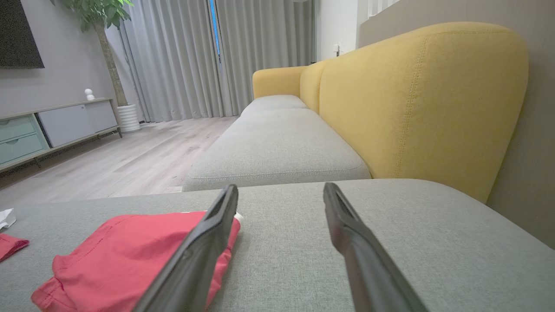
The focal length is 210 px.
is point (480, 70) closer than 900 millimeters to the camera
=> Yes.
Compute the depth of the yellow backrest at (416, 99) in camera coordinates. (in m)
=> 0.482 meters.
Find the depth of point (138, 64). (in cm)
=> 325.3 centimeters.
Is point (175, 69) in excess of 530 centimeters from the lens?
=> No.
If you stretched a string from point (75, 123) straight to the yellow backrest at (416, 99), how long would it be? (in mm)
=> 2796 millimeters.
